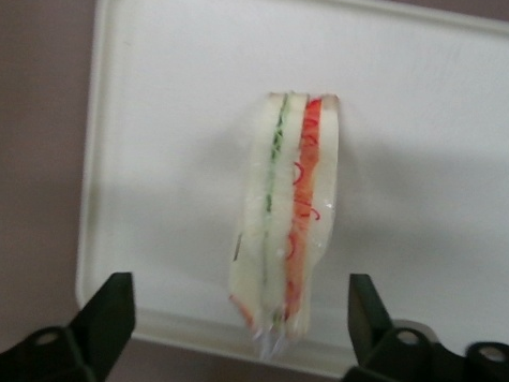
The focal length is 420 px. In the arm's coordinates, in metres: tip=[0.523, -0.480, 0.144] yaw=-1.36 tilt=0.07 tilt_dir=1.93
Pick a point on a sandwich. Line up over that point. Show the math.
Sandwich: pixel (286, 214)
Spot straight below the gripper: (258, 230)
Gap right in the picture: about 0.014 m
Gap up in the picture: about 0.008 m
Picture right, in the arm's axes = (cos(yaw), sin(yaw)) = (cos(-1.36), sin(-1.36)) = (0.209, -0.978)
Picture up, in the arm's axes = (-sin(yaw), cos(yaw)) = (0.978, 0.209)
Move = gap right * picture right + gap up * picture up = 0.014 * (0.209, -0.978) + 0.008 * (0.978, 0.209) = (0.011, -0.012) m
Goal = tip + move = (0.523, -0.480) + (0.011, -0.012) = (0.534, -0.492) m
Distance to move = sqrt(0.011^2 + (-0.012)^2) = 0.016 m
Lined up before moving (within 0.02 m)? 0.016 < 0.02, so yes
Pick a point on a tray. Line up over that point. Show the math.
Tray: pixel (445, 134)
Spot straight below the gripper: (258, 230)
Gap right in the picture: about 0.119 m
Gap up in the picture: about 0.040 m
Picture right, in the arm's axes = (cos(yaw), sin(yaw)) = (cos(-1.36), sin(-1.36)) = (0.209, -0.978)
Picture up, in the arm's axes = (-sin(yaw), cos(yaw)) = (0.978, 0.209)
Move = gap right * picture right + gap up * picture up = 0.119 * (0.209, -0.978) + 0.040 * (0.978, 0.209) = (0.064, -0.108) m
Goal = tip + move = (0.523, -0.480) + (0.064, -0.108) = (0.587, -0.588) m
Distance to move = sqrt(0.064^2 + (-0.108)^2) = 0.126 m
Lined up before moving (within 0.02 m)? 0.126 >= 0.02, so no
